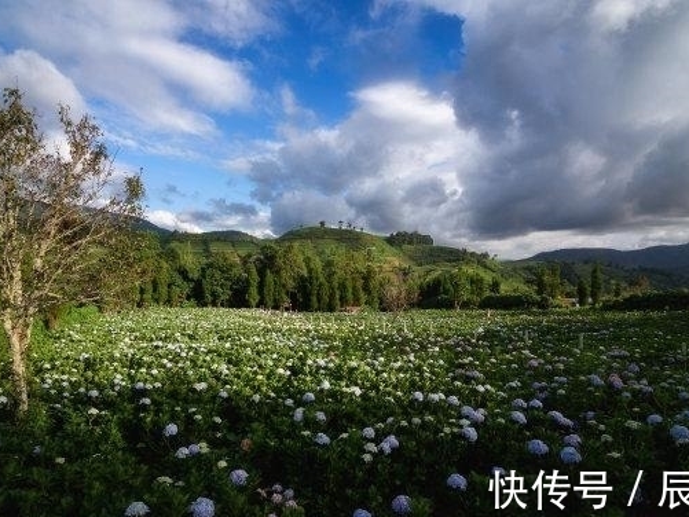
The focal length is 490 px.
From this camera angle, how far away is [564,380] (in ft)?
42.6

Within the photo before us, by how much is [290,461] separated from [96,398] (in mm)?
6725

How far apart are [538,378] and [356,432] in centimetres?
761

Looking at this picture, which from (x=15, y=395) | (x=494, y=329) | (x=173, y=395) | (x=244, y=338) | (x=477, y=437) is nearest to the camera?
(x=477, y=437)

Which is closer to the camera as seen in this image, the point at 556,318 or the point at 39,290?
the point at 39,290

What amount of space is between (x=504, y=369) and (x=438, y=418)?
6.22 metres

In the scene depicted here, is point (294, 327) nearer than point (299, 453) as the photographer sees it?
No

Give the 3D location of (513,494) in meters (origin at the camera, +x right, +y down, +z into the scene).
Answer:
(2.37, 3.32, 6.98)

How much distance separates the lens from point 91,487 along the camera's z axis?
7.17m

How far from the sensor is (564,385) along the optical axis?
42.2 feet

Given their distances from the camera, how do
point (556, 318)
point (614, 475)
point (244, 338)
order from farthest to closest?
point (556, 318) > point (244, 338) > point (614, 475)

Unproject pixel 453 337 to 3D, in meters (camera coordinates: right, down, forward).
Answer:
(5.43, 3.97, 24.78)

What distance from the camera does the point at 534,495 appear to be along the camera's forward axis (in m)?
7.01

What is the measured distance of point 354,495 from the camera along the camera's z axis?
7.34m

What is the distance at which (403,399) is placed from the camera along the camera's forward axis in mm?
11927

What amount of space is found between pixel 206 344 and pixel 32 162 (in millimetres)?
11747

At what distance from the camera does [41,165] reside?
11.0m

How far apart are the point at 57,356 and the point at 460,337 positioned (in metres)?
17.7

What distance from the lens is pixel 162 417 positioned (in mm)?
10817

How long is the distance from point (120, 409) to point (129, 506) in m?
6.09

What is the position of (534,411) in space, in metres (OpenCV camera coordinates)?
(3.90, 3.16, 10.24)

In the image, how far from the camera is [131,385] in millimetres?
13545

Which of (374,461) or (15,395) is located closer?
(374,461)
